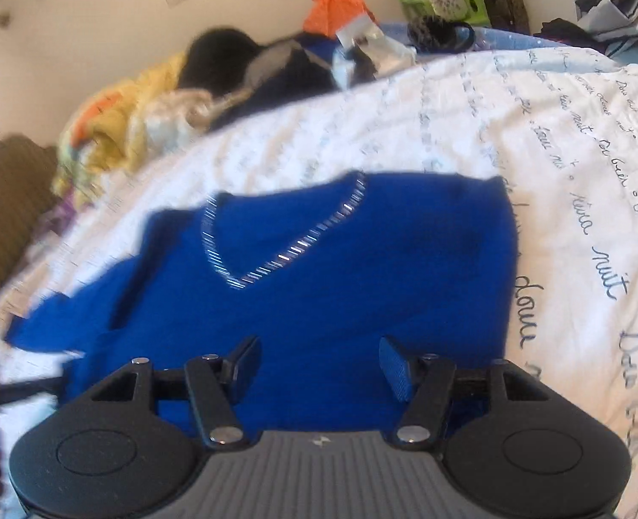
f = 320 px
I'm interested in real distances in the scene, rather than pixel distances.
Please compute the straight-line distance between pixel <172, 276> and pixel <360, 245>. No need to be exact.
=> approx. 19 cm
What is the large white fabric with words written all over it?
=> It is a bedsheet or bed cover printed with handwriting-style words.
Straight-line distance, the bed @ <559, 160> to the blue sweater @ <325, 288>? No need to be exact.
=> approx. 24 cm
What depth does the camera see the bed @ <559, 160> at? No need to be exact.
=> approx. 22 cm
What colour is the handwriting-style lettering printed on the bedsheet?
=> Black or dark grey
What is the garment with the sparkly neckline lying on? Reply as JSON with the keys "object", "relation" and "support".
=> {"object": "garment with the sparkly neckline", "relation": "on", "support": "bed"}
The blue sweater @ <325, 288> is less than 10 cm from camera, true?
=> no
